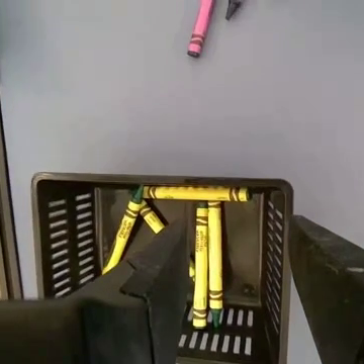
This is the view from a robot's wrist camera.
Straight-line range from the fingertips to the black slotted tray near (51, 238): 15 centimetres.
